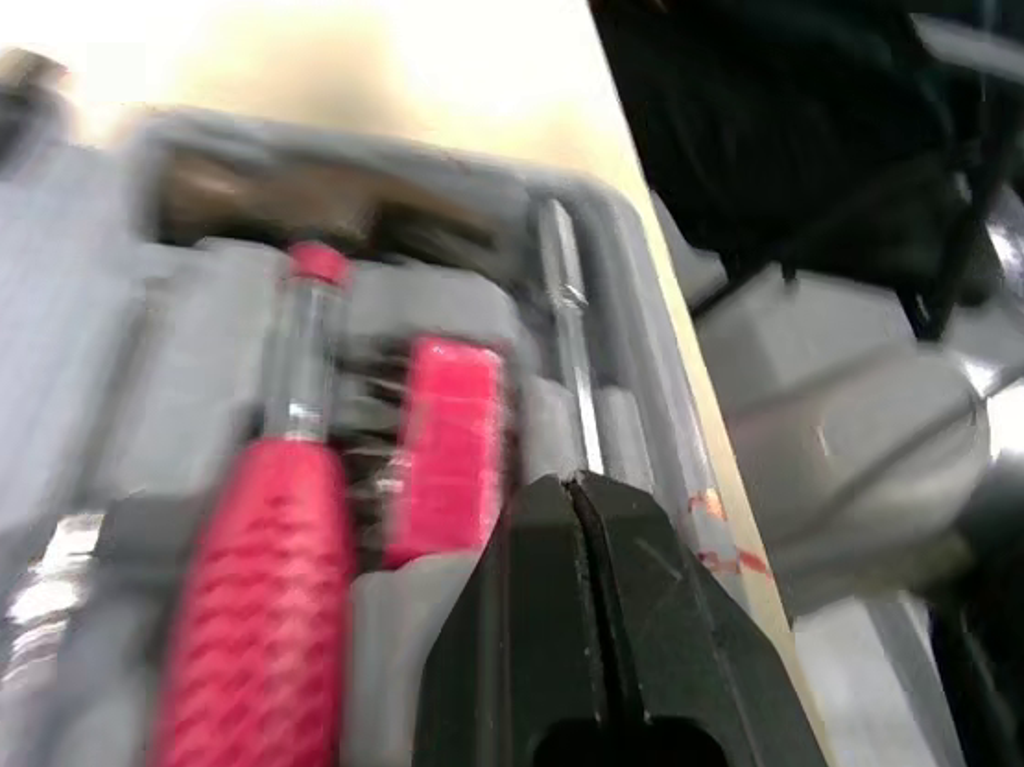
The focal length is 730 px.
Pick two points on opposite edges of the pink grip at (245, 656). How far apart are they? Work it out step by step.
Actual span ≈ 2.3 cm
Edges: (171, 649), (340, 666)
Span in the image = √((340 - 171)² + (666 - 649)²) = 170 px
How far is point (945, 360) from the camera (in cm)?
26.8
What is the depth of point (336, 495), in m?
0.114
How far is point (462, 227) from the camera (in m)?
0.156
